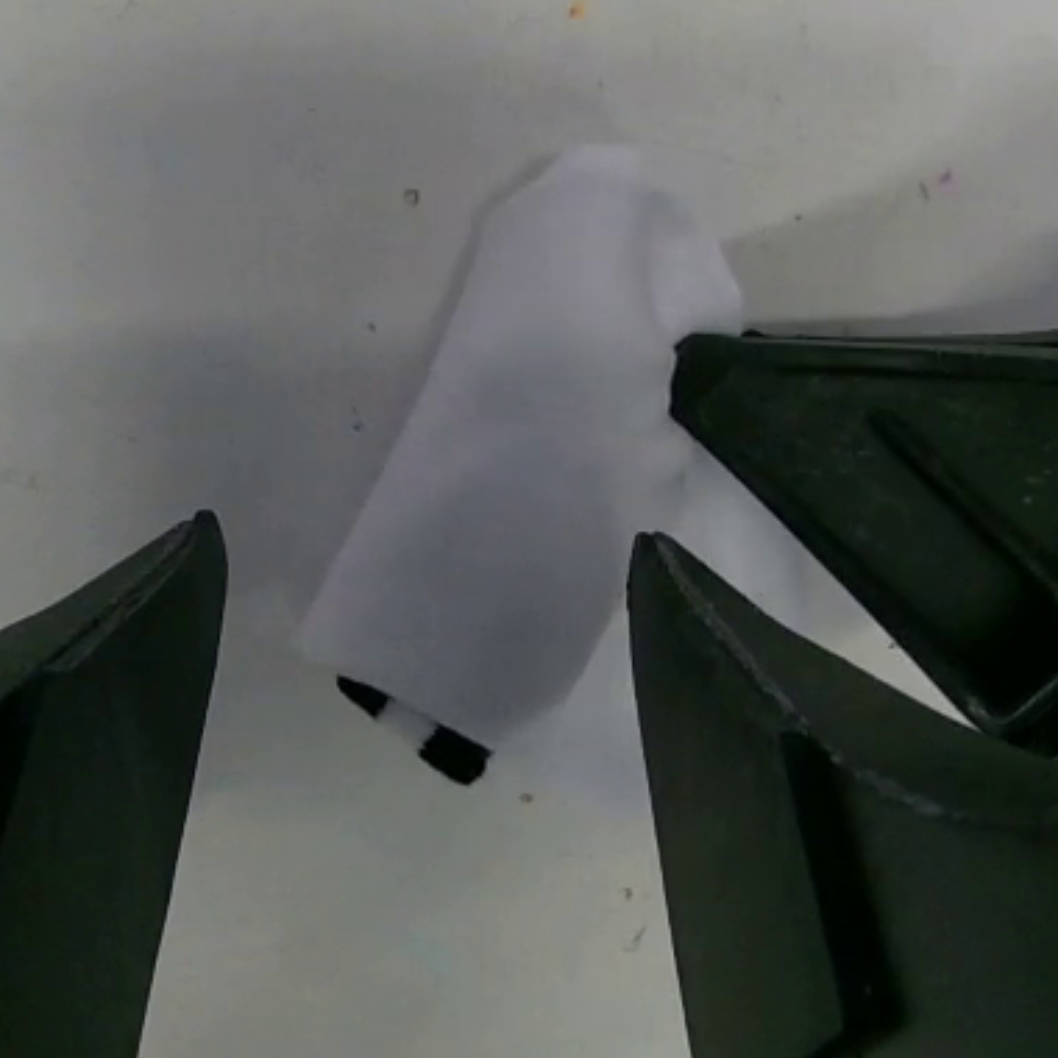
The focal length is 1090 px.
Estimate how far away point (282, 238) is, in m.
0.176
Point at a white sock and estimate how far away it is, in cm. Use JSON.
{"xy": [530, 446], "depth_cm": 20.5}
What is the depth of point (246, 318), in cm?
17.7
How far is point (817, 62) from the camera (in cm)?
21.1
